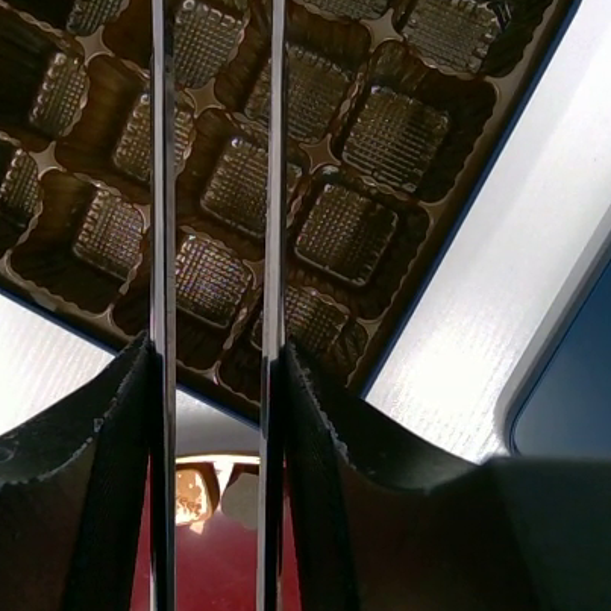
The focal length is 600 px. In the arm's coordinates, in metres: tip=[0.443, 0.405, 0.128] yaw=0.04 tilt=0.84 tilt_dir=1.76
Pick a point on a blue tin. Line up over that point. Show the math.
Blue tin: pixel (50, 96)
Going straight down, the gripper lands at: (251, 317)
Error right in the picture ≈ -0.089 m
Error up in the picture ≈ 0.090 m
Picture right, in the arm's axes = (cos(yaw), sin(yaw)) = (cos(0.04), sin(0.04)) = (0.999, 0.040)
Picture up, in the arm's axes = (-sin(yaw), cos(yaw)) = (-0.040, 0.999)
Move = error right × picture right + error up × picture up = -0.089 × (0.999, 0.040) + 0.090 × (-0.040, 0.999) = (-0.093, 0.086) m
New position = tip + move = (0.443, 0.405) + (-0.093, 0.086) = (0.350, 0.491) m
Distance to move = √((-0.093)² + 0.086²) = 0.127 m
Lined up before moving (within 0.02 m)? 0.127 ≥ 0.02, so no
